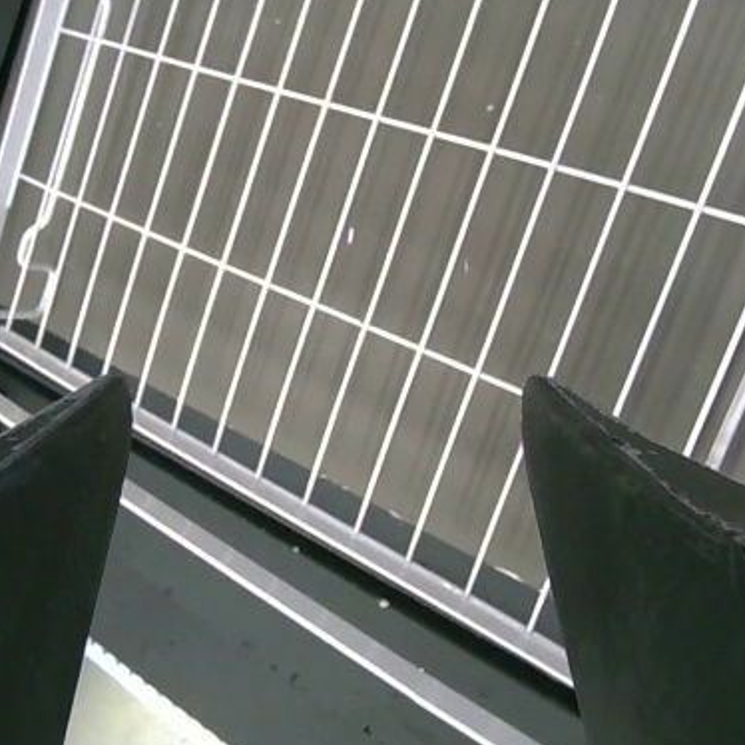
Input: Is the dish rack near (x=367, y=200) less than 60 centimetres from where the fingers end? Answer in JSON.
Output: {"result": true}
